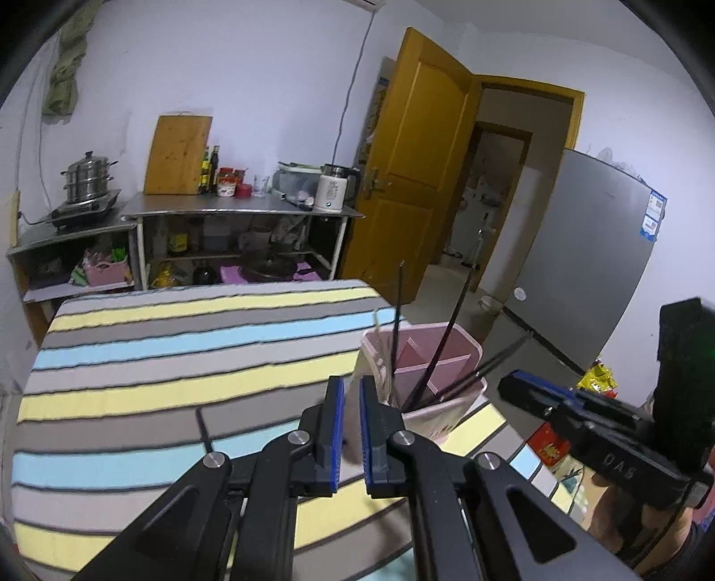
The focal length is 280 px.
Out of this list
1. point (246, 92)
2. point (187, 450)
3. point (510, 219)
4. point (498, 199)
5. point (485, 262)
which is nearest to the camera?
point (187, 450)

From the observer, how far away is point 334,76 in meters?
1.23

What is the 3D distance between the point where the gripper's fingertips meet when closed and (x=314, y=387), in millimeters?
274

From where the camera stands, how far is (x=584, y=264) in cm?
75.9

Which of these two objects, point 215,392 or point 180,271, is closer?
point 215,392

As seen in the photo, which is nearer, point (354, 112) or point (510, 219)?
point (354, 112)

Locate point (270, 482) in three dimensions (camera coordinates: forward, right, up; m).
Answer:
(0.060, -0.022, -0.045)

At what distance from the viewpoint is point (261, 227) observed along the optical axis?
1528 mm

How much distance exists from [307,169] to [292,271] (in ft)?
1.84

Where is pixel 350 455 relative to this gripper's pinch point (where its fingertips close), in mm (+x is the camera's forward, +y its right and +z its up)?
(176, -4, -141)

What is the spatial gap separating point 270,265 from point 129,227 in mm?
740

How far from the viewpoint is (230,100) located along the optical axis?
3.423ft

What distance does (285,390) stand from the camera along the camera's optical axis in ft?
1.21

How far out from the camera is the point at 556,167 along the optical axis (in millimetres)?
1906

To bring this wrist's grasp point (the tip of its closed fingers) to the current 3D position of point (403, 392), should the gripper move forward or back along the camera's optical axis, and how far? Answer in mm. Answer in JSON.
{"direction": "forward", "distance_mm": 169}

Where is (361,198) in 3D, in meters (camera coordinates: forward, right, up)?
(1.470, 0.041, 0.650)

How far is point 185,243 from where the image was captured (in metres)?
1.25

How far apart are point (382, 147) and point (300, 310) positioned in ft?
4.07

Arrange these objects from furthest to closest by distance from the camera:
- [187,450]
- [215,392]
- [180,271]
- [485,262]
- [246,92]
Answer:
[485,262] → [180,271] → [246,92] → [215,392] → [187,450]

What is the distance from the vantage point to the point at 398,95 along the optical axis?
3.846 feet

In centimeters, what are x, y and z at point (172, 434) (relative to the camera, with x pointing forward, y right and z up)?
(25.3, -21.9, -14.7)

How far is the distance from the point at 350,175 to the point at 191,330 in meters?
1.15

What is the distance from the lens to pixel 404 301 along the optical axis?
228.8 centimetres

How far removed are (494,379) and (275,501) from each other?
4.388 feet

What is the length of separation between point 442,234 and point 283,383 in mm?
3365

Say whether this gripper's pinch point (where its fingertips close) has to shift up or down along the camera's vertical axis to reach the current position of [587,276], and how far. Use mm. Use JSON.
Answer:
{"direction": "up", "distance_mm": 172}
